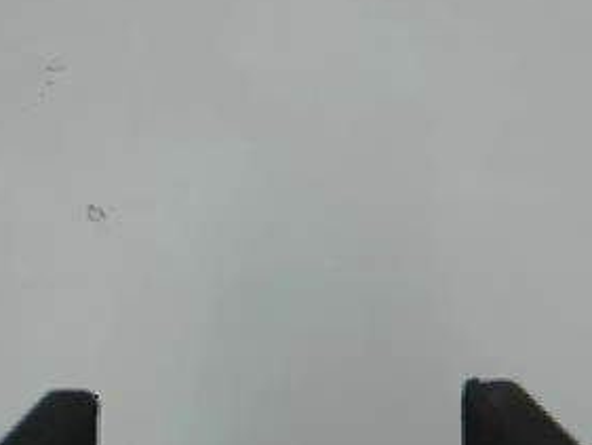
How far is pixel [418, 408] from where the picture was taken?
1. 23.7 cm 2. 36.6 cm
2.

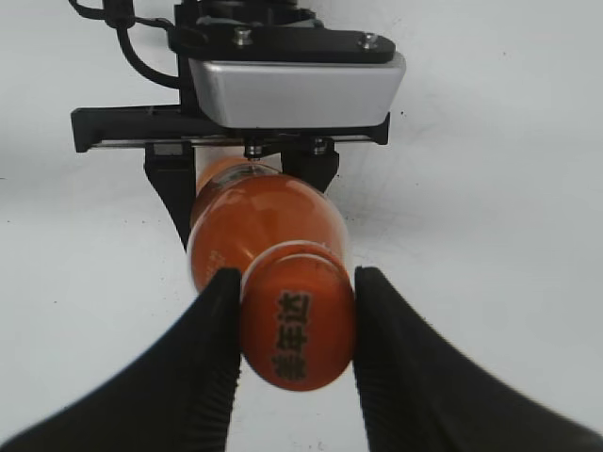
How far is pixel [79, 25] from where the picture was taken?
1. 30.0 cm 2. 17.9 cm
1.

